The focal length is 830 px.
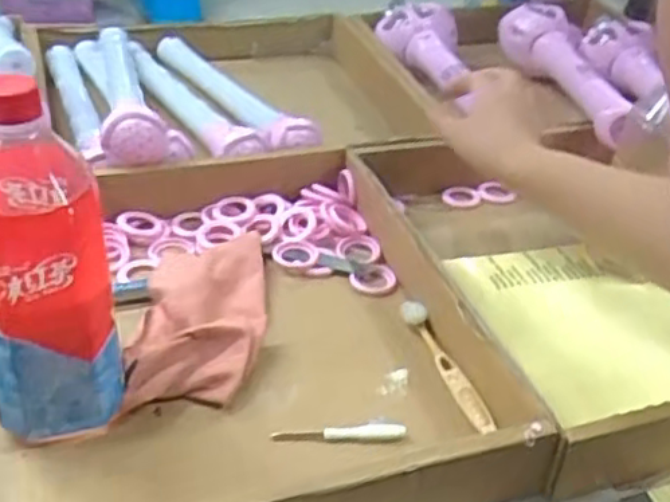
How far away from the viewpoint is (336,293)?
0.67m

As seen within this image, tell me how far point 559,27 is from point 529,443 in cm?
67.4

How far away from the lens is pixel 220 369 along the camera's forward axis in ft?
1.85

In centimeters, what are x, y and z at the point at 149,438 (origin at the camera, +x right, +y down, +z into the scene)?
(-11.7, 11.8, 53.1)

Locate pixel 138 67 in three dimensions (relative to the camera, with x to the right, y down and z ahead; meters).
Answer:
(-0.217, -0.203, 0.934)

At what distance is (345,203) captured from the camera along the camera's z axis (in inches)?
29.20

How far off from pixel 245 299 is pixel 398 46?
48.3 cm

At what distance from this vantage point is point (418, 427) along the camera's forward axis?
21.49 inches

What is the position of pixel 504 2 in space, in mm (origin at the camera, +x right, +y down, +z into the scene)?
(243, -358, 1186)

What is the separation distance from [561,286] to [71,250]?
0.40 m

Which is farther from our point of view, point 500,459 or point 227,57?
point 227,57

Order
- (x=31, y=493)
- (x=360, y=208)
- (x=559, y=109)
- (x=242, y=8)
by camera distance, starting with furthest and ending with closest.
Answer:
(x=242, y=8)
(x=559, y=109)
(x=360, y=208)
(x=31, y=493)

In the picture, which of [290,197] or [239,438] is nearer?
[239,438]

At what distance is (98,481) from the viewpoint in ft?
1.64

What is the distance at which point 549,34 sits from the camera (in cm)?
100.7

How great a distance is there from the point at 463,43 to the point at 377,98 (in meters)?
0.14

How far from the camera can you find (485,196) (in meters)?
0.80

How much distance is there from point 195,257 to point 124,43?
399 millimetres

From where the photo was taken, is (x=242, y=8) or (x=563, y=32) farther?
(x=242, y=8)

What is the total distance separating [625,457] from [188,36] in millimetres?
743

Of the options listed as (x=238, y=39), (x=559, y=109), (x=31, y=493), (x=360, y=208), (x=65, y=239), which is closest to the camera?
(x=65, y=239)

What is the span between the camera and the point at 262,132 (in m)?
0.78

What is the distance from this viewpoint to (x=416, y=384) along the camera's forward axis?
0.58m
